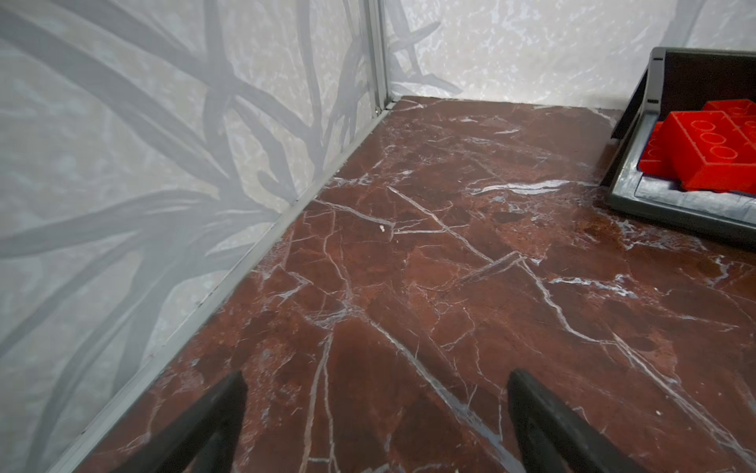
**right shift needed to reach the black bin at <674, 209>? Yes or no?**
Yes

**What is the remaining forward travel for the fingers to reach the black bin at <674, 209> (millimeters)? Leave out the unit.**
113

